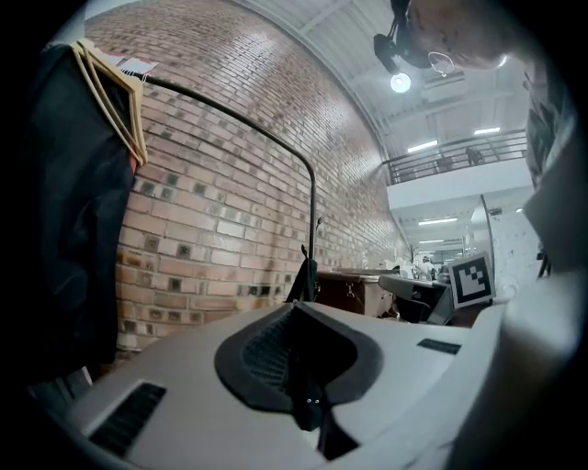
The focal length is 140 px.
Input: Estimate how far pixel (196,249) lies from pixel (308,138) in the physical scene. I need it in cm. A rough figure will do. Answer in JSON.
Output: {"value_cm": 112}
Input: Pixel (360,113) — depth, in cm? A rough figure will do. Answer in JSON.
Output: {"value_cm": 304}
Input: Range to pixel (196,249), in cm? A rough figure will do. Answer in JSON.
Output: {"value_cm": 45}
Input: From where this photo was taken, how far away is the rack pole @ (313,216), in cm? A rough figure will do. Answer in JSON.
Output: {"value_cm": 56}
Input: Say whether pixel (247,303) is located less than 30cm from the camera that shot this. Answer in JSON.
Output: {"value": false}
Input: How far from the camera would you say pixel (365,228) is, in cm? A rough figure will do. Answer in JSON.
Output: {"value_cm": 165}
